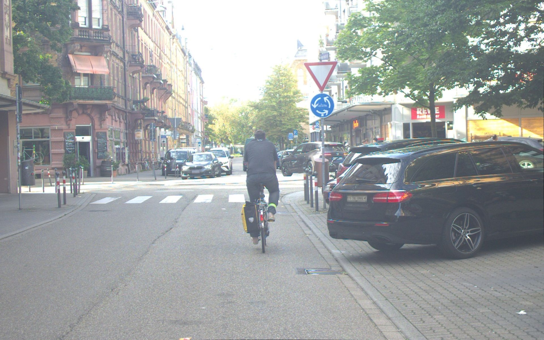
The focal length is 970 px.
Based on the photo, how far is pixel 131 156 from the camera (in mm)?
66659

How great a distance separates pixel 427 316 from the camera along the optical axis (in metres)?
8.68

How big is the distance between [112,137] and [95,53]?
5.12 metres

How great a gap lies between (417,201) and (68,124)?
46.6 m

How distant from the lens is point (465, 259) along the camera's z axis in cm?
1251

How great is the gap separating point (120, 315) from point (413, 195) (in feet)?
15.3

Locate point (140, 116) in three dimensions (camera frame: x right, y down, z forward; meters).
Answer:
(-9.54, -3.62, 71.23)

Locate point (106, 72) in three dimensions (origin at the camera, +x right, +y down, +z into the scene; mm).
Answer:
(-9738, -5564, 57730)

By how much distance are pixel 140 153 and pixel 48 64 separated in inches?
840

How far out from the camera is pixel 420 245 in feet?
40.2

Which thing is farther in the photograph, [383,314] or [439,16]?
[439,16]

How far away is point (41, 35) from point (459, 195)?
1544 inches

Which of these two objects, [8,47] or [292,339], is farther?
[8,47]

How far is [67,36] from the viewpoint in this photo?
166 ft

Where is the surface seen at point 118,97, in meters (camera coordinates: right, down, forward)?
(-9.07, -4.12, 58.18)

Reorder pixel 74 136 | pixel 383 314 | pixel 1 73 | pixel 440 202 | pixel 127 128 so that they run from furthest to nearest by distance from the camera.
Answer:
pixel 127 128
pixel 74 136
pixel 1 73
pixel 440 202
pixel 383 314

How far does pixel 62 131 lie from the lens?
186 ft

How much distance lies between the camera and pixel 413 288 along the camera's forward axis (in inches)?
412

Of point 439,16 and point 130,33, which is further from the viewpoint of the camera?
point 130,33

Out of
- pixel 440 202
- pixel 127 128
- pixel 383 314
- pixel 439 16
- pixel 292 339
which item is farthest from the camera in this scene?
pixel 127 128

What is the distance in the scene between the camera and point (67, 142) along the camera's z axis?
56744 mm

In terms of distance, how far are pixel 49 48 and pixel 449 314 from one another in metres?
42.4

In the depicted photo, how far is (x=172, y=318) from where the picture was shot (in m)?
8.84
